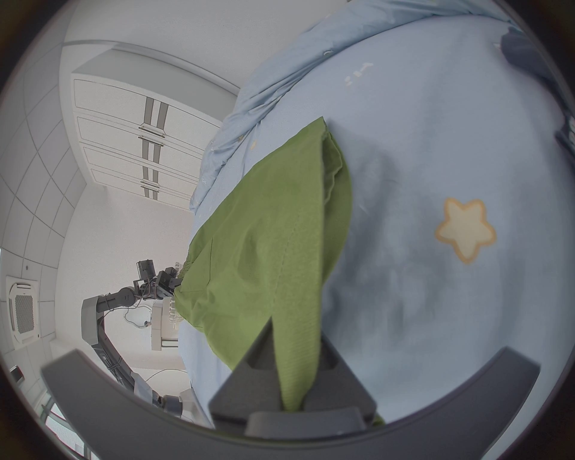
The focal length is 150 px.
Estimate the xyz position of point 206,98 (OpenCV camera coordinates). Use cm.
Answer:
(-64.8, -105.9, 92.2)

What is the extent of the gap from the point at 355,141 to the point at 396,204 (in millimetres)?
89

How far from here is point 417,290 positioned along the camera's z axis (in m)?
0.079

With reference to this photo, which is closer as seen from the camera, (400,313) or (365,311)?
(400,313)

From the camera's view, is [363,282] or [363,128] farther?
[363,128]

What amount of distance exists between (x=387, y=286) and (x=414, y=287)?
20 mm

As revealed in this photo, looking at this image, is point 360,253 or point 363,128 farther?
point 363,128

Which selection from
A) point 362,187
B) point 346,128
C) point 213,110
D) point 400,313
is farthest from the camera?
point 213,110

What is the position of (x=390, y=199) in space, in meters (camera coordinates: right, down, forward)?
(0.082, -0.025, 0.109)

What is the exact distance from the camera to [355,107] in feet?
0.518

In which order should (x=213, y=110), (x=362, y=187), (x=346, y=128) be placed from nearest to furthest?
(x=362, y=187) → (x=346, y=128) → (x=213, y=110)

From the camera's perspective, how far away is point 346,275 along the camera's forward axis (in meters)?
0.125

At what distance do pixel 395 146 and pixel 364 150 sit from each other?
33mm

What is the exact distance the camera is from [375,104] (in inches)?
5.27

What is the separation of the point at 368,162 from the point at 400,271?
102 mm

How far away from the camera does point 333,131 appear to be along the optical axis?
180 mm

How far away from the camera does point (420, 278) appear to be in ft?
0.261

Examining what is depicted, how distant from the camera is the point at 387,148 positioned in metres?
0.117

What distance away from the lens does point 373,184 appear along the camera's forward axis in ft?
0.406

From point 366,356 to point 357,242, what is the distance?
0.303ft

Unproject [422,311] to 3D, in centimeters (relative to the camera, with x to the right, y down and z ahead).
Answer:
(8.6, 5.1, 7.3)

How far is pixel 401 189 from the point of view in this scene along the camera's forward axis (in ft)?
0.337
